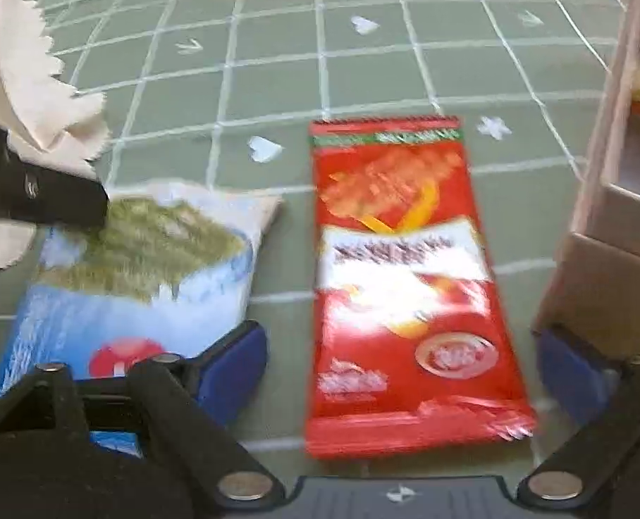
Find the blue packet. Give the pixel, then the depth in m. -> (142, 289), 0.16m
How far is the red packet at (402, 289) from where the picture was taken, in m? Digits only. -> 0.16
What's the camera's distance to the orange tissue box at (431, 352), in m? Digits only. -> no orange tissue box in this image
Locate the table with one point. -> (381, 42)
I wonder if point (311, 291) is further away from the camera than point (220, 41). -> no
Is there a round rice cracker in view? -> no
